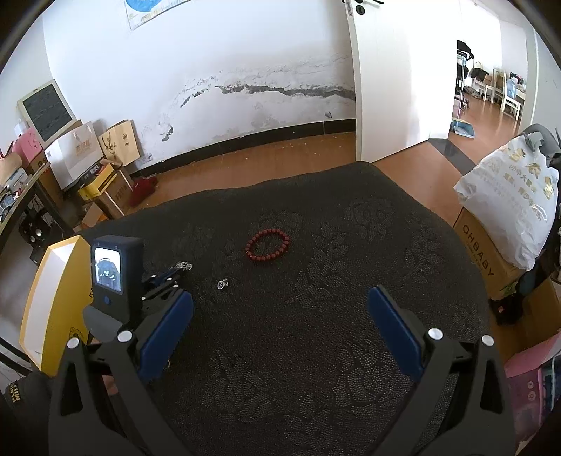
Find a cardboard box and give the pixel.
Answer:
(480, 253)

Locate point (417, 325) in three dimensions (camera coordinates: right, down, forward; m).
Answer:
(0.058, 0.040, 0.072)

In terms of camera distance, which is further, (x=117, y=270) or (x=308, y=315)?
(x=308, y=315)

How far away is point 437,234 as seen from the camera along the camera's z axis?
29.6cm

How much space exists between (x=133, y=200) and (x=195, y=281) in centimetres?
147.9

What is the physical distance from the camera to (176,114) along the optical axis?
1285mm

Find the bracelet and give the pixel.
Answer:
(268, 245)

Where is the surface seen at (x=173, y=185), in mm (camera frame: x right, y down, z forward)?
(-815, -338, 1445)

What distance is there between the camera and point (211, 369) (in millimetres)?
227

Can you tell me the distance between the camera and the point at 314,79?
3.910ft

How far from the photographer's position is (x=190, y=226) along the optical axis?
41.0cm

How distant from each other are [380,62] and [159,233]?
45.70 inches

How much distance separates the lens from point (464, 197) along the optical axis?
549mm

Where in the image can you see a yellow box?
[53, 302]

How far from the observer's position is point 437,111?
3.583 ft

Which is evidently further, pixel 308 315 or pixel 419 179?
pixel 419 179

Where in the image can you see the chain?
[182, 266]

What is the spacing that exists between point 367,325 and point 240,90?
4.959 feet

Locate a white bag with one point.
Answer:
[508, 207]

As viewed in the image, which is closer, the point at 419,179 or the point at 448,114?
the point at 419,179

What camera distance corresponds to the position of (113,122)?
118.2cm

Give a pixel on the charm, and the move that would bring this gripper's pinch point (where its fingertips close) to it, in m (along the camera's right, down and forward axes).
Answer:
(222,283), offset (-0.092, 0.045, 0.183)

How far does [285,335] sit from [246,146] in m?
1.539
